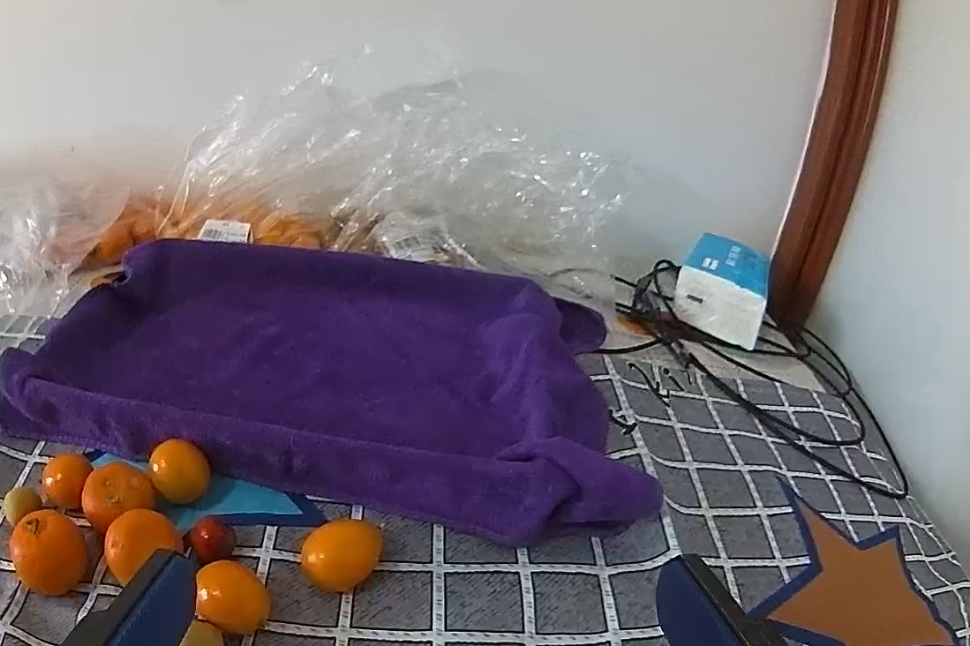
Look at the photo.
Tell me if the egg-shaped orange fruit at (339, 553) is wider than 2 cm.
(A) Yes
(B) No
(A)
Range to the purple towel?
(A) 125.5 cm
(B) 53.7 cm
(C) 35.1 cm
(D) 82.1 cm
(C)
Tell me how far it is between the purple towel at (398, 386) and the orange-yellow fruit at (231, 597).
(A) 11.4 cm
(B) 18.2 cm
(B)
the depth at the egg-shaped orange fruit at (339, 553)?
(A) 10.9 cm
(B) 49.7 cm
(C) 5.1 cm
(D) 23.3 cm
(D)
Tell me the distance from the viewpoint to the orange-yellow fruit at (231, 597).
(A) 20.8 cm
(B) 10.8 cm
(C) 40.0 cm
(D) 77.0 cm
(A)
